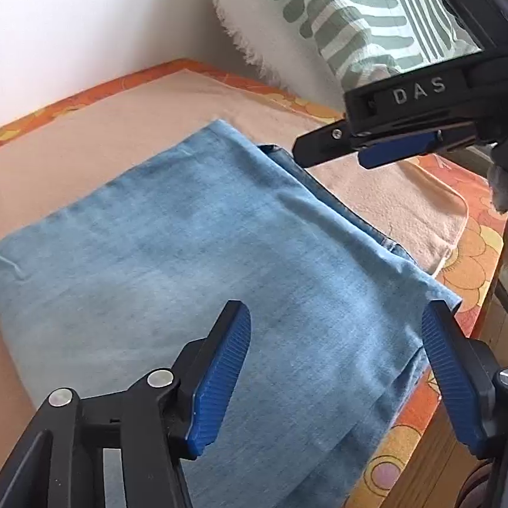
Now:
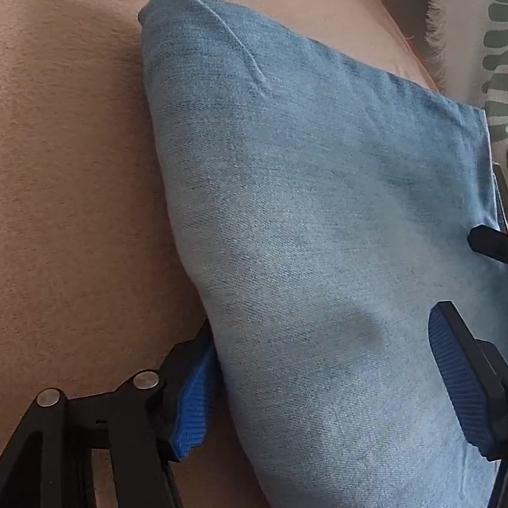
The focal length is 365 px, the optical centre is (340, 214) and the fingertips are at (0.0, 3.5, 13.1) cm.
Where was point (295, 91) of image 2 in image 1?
[38, 263]
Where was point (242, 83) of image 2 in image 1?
[12, 285]
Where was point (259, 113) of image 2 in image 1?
[21, 294]
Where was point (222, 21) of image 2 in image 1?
out of view
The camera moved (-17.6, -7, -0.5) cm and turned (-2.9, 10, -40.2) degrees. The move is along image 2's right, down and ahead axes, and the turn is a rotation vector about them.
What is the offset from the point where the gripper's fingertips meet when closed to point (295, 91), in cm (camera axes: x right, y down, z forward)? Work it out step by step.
Same point in image 1: (38, 263)
Lens distortion: too large to triangulate
Depth ≈ 14.0 cm
Right of the camera ≈ -1.8 cm
Down from the camera ≈ -4.9 cm
From the fingertips = (right, down, depth) - fingertips = (-1.8, -4.9, 14.0) - (0.0, 3.5, 13.1) = (-1.8, -8.4, 0.9) cm
Would closing now pinch that exact spot? no
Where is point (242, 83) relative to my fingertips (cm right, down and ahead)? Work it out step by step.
Same point in image 1: (12, 285)
Lens distortion: too large to triangulate
Depth ≈ 12.1 cm
Right of the camera ≈ -3.5 cm
Down from the camera ≈ -4.7 cm
From the fingertips = (right, down, depth) - fingertips = (-3.5, -4.7, 12.1) - (0.0, 3.5, 13.1) = (-3.5, -8.2, -1.0) cm
Would closing now pinch that exact spot? no
